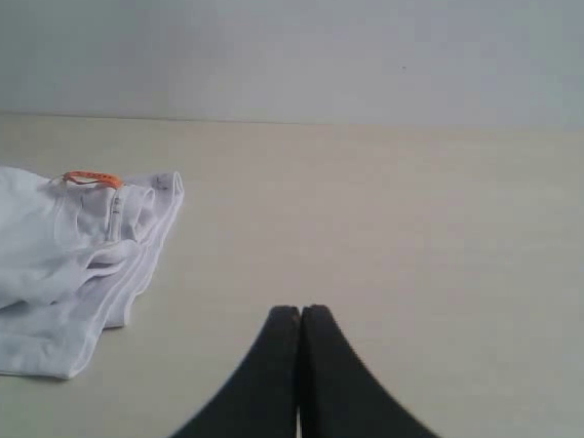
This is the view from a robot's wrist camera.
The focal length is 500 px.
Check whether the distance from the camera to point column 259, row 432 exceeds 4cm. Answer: yes
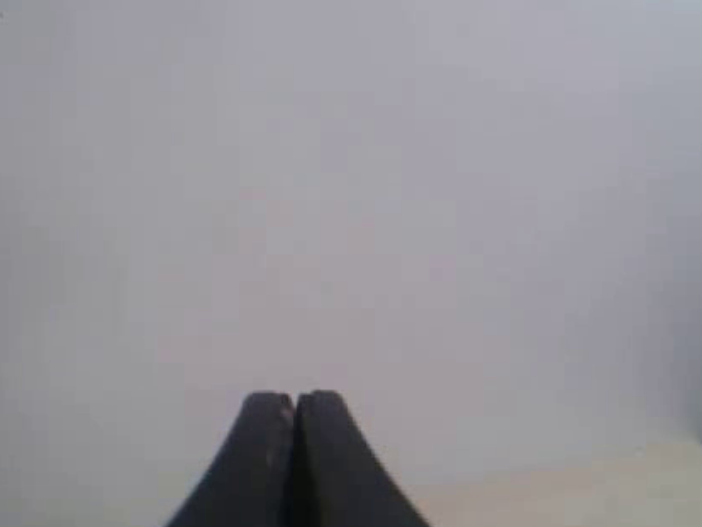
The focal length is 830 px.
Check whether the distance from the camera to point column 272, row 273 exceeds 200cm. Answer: no
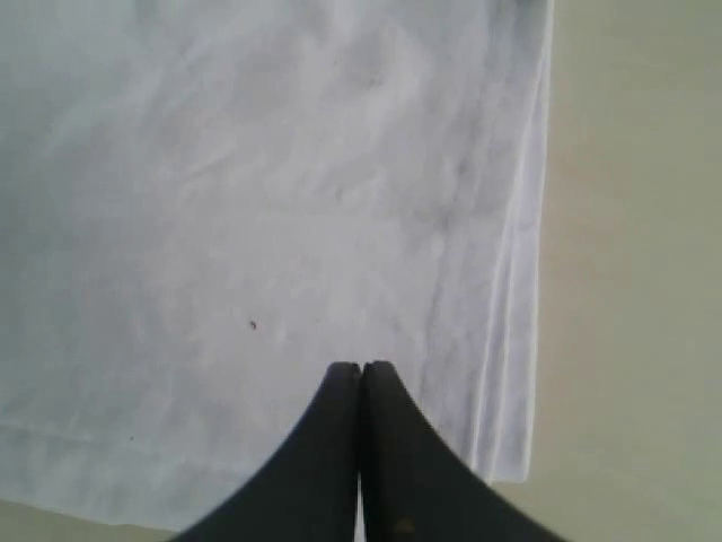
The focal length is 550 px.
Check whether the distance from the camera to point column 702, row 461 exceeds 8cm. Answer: yes
